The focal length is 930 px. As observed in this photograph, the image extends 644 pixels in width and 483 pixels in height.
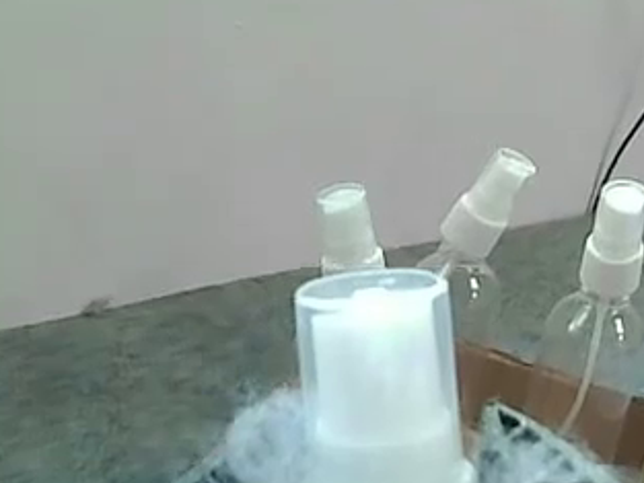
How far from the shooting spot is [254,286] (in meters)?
0.546

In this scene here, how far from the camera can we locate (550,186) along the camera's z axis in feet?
2.211

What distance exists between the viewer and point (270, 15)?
1.632 feet

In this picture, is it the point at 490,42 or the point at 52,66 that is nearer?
the point at 52,66

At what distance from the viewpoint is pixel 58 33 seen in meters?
0.443

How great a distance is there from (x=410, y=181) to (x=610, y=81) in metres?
0.179

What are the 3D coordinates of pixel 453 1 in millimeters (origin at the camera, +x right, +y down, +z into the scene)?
(78, -142, 559)

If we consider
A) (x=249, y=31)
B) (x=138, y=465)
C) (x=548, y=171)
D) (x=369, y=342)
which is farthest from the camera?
(x=548, y=171)

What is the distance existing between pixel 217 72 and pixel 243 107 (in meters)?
0.026

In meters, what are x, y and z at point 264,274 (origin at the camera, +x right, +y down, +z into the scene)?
(-0.035, 0.020, 0.561)

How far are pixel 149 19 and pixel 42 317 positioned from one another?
6.42 inches

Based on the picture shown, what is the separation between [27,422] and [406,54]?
11.72 inches

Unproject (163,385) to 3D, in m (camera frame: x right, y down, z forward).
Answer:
(-0.077, 0.070, 0.450)

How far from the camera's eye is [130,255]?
0.508m

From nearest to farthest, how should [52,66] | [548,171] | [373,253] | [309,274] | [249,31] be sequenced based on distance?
[373,253], [52,66], [249,31], [309,274], [548,171]

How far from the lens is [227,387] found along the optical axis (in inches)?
17.82

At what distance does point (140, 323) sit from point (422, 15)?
24.0 centimetres

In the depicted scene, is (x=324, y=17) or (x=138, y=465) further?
(x=324, y=17)

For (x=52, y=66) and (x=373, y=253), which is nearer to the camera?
(x=373, y=253)

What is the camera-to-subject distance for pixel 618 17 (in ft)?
2.108

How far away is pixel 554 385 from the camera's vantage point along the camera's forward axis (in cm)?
38.5

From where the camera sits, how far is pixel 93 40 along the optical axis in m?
0.452

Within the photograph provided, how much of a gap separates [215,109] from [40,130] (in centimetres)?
9.2
